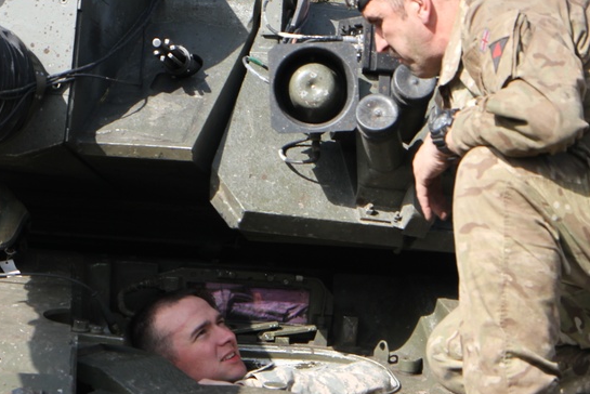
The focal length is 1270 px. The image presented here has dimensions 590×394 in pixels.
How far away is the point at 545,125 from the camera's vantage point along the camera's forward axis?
10.1 ft

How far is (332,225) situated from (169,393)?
825 mm

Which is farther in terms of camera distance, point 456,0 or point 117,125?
point 117,125

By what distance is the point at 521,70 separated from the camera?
10.4 ft

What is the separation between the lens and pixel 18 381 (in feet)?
10.9

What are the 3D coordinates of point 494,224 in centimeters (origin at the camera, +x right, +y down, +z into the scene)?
(51, 7, 321)

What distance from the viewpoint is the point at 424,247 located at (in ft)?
14.0

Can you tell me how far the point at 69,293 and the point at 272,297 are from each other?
2.69 ft

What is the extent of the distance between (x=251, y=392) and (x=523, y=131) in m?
1.21

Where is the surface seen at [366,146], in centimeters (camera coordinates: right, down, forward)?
(22, -16, 400)

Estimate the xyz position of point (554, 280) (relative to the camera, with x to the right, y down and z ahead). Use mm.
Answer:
(658, 213, 3190)

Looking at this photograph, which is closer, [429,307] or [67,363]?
[67,363]

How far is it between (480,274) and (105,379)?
1161 millimetres

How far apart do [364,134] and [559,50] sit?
888 millimetres

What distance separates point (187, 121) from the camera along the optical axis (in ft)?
14.4

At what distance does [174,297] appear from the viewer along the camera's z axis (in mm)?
4388

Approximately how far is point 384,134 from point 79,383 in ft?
3.86

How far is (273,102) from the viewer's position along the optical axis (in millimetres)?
4126

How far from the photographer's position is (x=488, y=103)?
3181 millimetres

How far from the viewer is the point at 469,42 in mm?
3359
